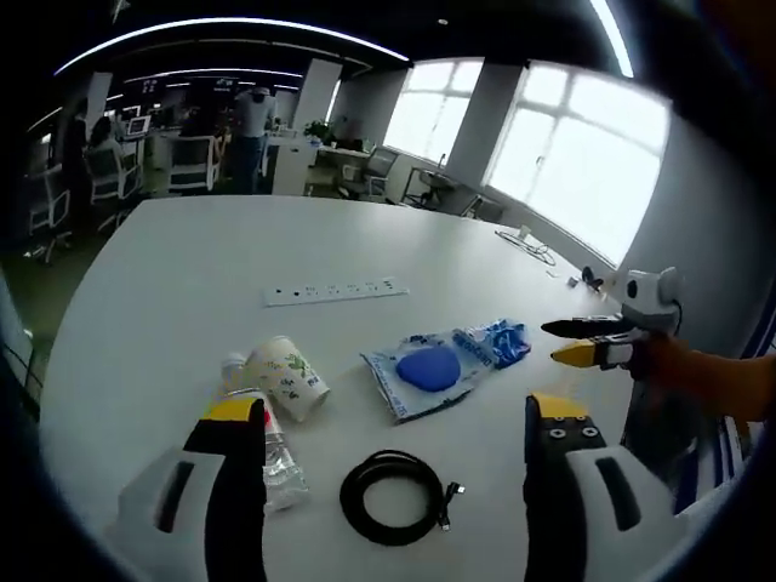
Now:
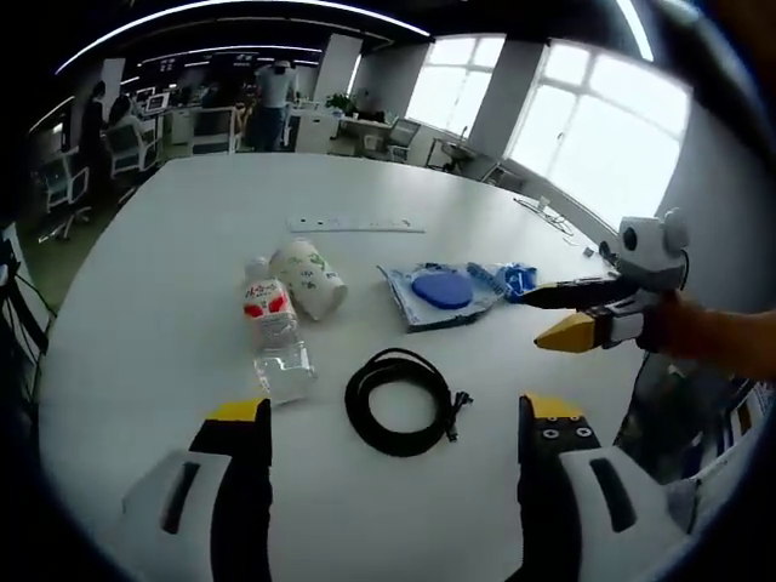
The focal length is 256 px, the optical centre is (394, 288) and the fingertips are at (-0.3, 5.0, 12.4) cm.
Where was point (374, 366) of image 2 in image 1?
[365, 467]
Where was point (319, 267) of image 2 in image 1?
[299, 373]
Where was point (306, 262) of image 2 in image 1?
[284, 368]
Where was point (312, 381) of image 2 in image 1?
[303, 490]
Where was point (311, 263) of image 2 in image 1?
[290, 369]
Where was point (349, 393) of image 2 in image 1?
[344, 491]
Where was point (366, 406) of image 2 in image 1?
[360, 504]
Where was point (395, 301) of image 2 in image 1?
[381, 392]
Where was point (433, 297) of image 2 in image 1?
[420, 381]
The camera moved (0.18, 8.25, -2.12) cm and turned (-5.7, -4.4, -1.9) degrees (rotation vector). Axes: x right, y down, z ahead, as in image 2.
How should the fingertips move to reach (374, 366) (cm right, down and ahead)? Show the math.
In image 1: (365, 467)
Lens distortion: too large to triangulate
Depth by eye ≈ 25.5 cm
Right of the camera ≈ -2.1 cm
Down from the camera ≈ 8.1 cm
From the fingertips = (right, down, depth) - fingertips = (-2.1, 8.1, 25.5) - (-0.3, 5.0, 12.4) = (-1.8, 3.1, 13.1) cm
Between the fingers? no
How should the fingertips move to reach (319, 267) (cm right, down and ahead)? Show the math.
In image 1: (299, 373)
Lens distortion: too large to triangulate
Depth by eye ≈ 27.4 cm
Right of the camera ≈ -8.3 cm
Down from the camera ≈ -2.4 cm
From the fingertips = (right, down, depth) - fingertips = (-8.3, -2.4, 27.4) - (-0.3, 5.0, 12.4) = (-8.0, -7.4, 15.0) cm
Between the fingers? no
